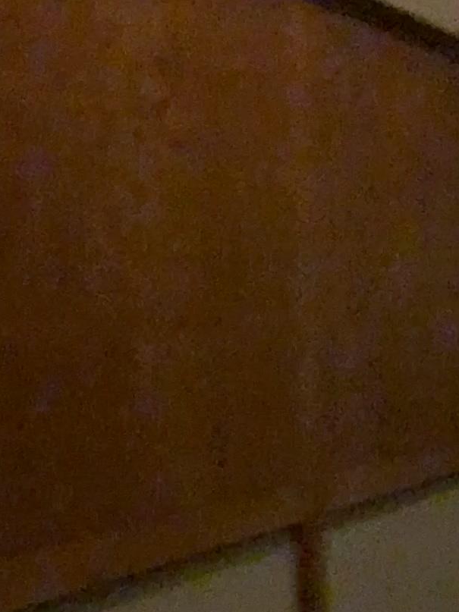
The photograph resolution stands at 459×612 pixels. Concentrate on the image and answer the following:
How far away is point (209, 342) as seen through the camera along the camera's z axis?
2858 millimetres

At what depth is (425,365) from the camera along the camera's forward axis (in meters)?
3.93

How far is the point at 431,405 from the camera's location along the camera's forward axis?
398 cm

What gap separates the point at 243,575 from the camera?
2997mm

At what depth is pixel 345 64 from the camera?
3489 millimetres

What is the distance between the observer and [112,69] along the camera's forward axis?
256 cm

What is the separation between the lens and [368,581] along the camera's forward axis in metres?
3.59

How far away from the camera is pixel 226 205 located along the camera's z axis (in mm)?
2932

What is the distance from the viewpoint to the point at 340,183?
11.3ft
